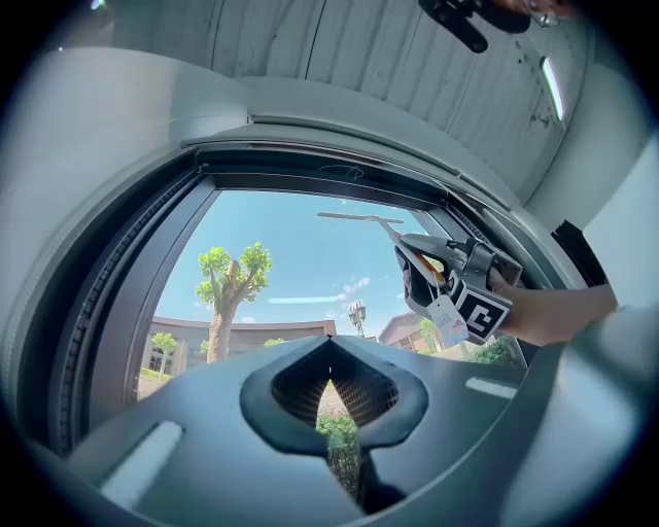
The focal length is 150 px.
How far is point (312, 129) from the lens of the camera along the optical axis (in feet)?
2.496

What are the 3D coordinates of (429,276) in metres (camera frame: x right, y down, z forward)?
(0.136, 0.022, 0.191)

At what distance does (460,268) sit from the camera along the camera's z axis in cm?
16.6

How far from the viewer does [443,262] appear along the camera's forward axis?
0.190 metres

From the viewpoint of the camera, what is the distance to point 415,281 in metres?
0.207

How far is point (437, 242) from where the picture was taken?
201 mm

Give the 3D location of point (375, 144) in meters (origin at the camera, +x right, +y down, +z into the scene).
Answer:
(0.299, -0.765, 0.870)

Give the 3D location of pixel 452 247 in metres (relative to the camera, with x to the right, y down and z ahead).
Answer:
(0.173, -0.018, 0.186)

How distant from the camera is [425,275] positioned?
0.196 meters

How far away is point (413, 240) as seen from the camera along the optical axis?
0.223 metres

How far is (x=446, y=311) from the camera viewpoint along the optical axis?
149 millimetres

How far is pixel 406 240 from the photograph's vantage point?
229mm
